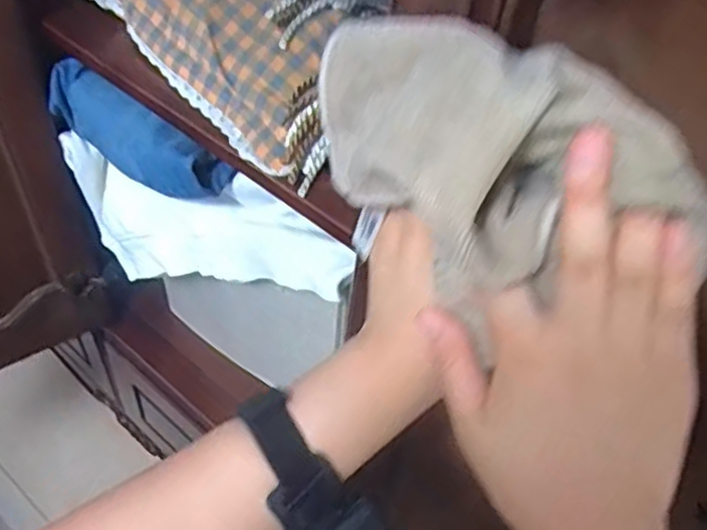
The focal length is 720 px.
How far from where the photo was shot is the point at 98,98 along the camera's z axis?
26.43 inches

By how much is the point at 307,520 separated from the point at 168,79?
393 mm

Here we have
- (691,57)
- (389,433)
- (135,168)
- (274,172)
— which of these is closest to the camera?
(691,57)

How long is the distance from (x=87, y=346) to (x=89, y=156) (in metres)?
0.43

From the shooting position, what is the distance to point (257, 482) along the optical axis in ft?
1.08

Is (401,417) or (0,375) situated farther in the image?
(0,375)

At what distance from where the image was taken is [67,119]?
685mm

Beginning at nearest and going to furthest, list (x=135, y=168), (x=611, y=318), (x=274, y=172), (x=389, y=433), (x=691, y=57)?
1. (x=691, y=57)
2. (x=611, y=318)
3. (x=389, y=433)
4. (x=274, y=172)
5. (x=135, y=168)

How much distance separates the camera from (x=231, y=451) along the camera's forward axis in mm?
334

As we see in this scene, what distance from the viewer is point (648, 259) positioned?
28.6cm

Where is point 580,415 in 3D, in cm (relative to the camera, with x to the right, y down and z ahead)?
(9.3, 6.1, 29.5)

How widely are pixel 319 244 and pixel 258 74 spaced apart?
0.17 metres

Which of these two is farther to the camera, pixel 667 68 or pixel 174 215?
pixel 174 215

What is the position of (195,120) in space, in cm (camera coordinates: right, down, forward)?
(-12.6, -11.5, 56.9)

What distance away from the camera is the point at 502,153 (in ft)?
0.89

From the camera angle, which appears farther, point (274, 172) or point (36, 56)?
point (36, 56)

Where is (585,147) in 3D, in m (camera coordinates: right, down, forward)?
(0.087, -0.044, 0.275)

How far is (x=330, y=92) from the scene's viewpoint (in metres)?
0.34

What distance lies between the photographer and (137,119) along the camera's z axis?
25.56 inches

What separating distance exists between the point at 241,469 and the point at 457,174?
0.550 feet

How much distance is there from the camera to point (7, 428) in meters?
1.26

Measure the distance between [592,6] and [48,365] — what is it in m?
1.20

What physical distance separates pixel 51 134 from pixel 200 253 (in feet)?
0.66
